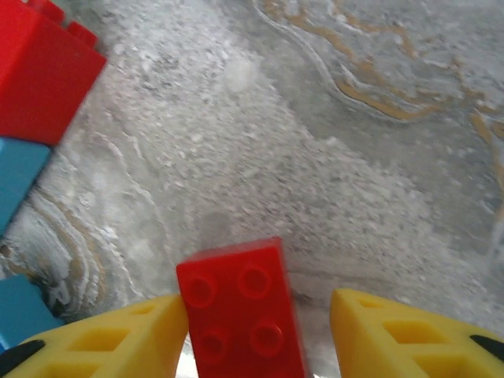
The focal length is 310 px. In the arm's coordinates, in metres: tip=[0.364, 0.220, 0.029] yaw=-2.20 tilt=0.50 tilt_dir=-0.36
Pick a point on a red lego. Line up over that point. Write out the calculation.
Red lego: pixel (235, 291)
Going straight down, the gripper lands at: (256, 305)
Gap right in the image ≈ -0.005 m
Gap up in the image ≈ 0.006 m
Image right, in the arm's axes = (cos(yaw), sin(yaw)) = (cos(-2.20), sin(-2.20)) = (-0.589, -0.808)
Image up, in the arm's axes = (-sin(yaw), cos(yaw)) = (0.808, -0.589)
Move = gap right × image right + gap up × image up = -0.005 × (-0.589, -0.808) + 0.006 × (0.808, -0.589) = (0.008, 0.001) m
Target = tip + move = (0.364, 0.220) + (0.008, 0.001) = (0.372, 0.221) m
Distance to move = √(0.008² + 0.001²) = 0.008 m
Lined up already (within 0.02 m)? 0.008 < 0.02, so yes
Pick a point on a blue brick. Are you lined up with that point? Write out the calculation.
Blue brick: pixel (24, 159)
Going straight down, the gripper lands at: (256, 305)
Gap right in the image ≈ -0.081 m
Gap up in the image ≈ 0.047 m
Image right, in the arm's axes = (cos(yaw), sin(yaw)) = (cos(-2.20), sin(-2.20)) = (-0.589, -0.808)
Image up, in the arm's axes = (-sin(yaw), cos(yaw)) = (0.808, -0.589)
Move = gap right × image right + gap up × image up = -0.081 × (-0.589, -0.808) + 0.047 × (0.808, -0.589) = (0.086, 0.038) m
Target = tip + move = (0.364, 0.220) + (0.086, 0.038) = (0.450, 0.258) m
Distance to move = √(0.086² + 0.038²) = 0.094 m
Lined up (within 0.02 m)? 0.094 ≥ 0.02, so no
